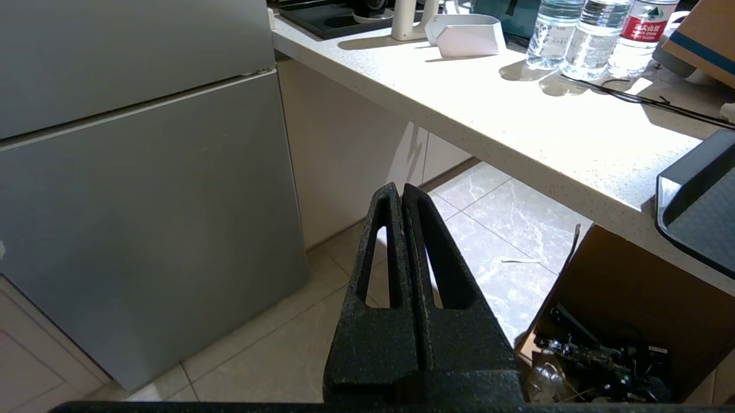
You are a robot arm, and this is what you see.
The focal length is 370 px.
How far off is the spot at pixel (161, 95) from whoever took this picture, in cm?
68 centimeters

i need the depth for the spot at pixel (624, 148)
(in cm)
49 centimeters

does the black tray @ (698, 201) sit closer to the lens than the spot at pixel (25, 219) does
yes

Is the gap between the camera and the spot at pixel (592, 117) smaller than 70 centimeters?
yes

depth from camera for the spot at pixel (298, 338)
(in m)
1.19 meters

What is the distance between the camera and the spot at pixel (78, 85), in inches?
23 inches

